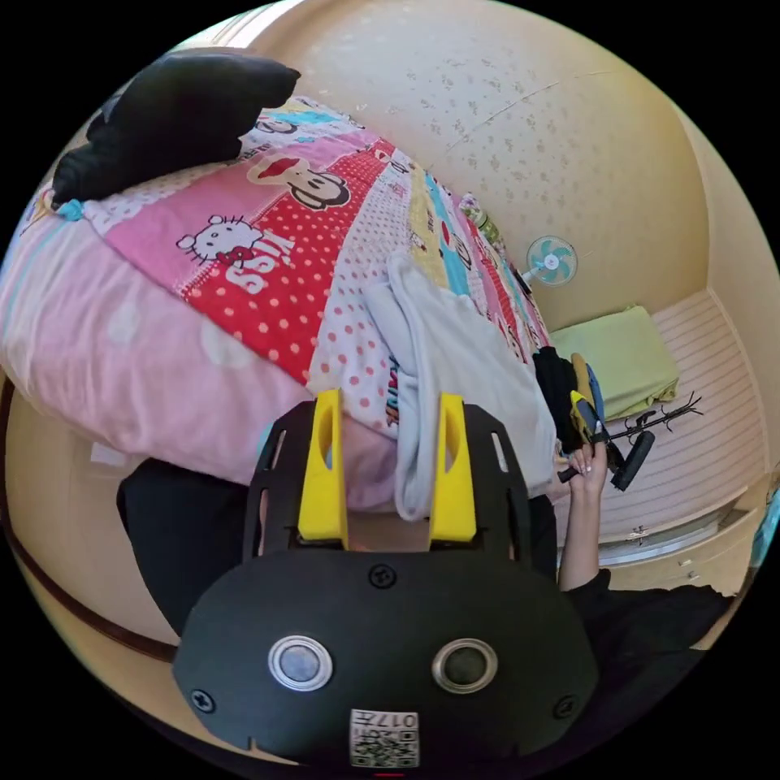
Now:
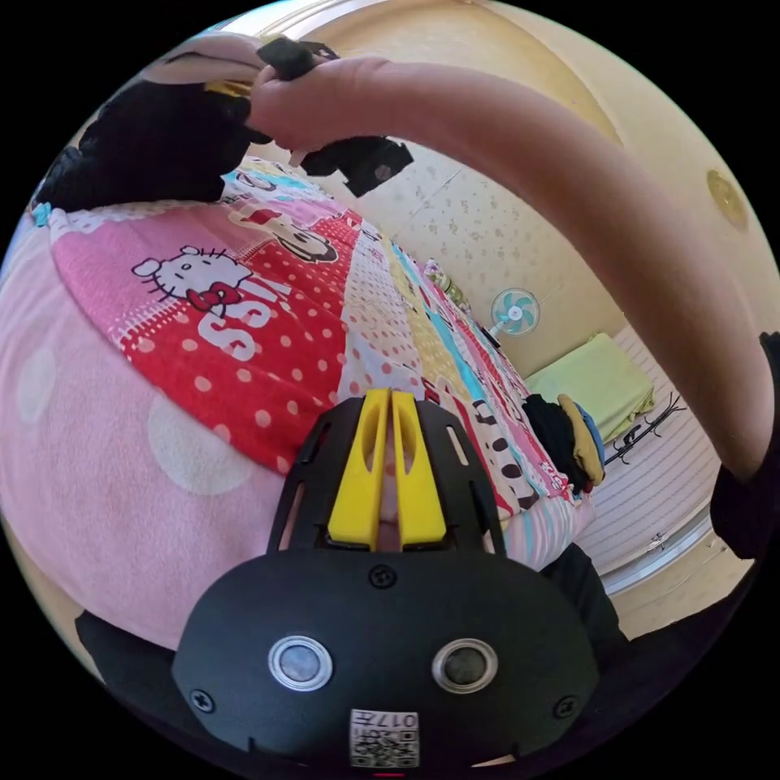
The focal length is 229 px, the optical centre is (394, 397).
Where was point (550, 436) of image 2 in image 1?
[551, 389]
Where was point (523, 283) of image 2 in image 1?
[565, 233]
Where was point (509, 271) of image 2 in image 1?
[551, 218]
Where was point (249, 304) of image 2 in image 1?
[260, 258]
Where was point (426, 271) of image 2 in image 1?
[461, 205]
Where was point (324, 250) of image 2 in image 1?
[337, 193]
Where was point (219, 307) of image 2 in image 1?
[239, 262]
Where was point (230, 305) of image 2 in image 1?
[246, 260]
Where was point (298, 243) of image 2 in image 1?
[311, 190]
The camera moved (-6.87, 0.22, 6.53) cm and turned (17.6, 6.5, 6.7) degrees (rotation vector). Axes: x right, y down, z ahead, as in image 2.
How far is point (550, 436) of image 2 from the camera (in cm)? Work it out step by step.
In image 1: (551, 389)
Lens distortion: too large to triangulate
Depth by eye ≈ 77.0 cm
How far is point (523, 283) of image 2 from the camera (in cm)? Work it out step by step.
In image 1: (565, 233)
Lens distortion: too large to triangulate
Depth by eye ≈ 181.0 cm
